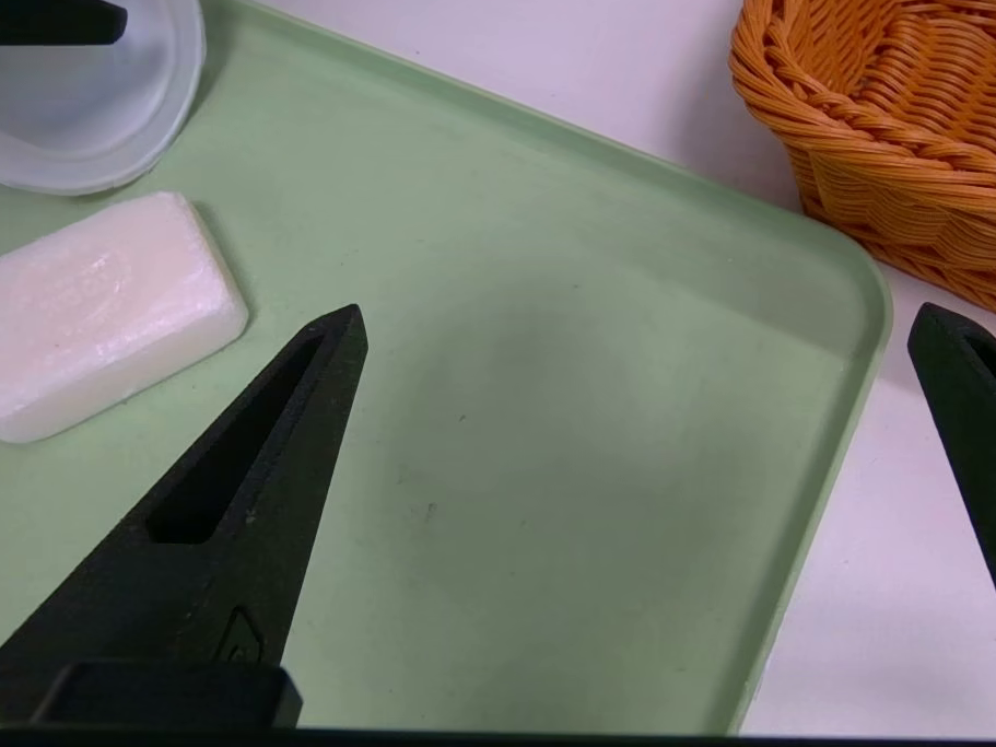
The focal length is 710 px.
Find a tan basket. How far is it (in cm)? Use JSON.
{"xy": [915, 65], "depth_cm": 29.2}
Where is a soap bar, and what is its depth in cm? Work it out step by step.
Location: (90, 313)
Edges: (45, 236), (126, 397)
Apparent size = √((126 - 45)² + (397 - 236)²) = 180 px
Real size ≈ 6.2 cm
Distance = focal length × real size / apparent size = 710 × 6.2 / 180 = 24.5 cm
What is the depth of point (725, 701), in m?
0.201
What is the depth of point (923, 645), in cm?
21.3
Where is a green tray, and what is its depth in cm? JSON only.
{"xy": [629, 324], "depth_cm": 25.5}
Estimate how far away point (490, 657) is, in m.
0.208
